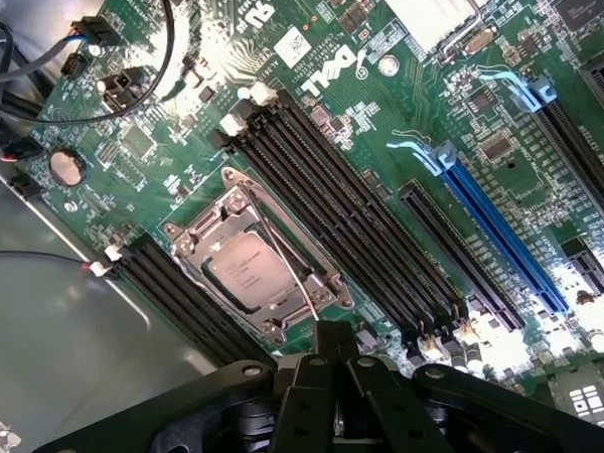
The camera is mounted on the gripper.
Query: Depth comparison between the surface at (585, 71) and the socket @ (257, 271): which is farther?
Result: the socket @ (257, 271)
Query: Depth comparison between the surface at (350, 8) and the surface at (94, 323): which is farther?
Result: the surface at (94, 323)
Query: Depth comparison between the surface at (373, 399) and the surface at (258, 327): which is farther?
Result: the surface at (258, 327)
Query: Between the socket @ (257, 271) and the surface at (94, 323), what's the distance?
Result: 109 millimeters
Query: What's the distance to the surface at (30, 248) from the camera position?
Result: 236 millimeters
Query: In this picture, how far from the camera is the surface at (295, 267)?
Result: 216 millimeters
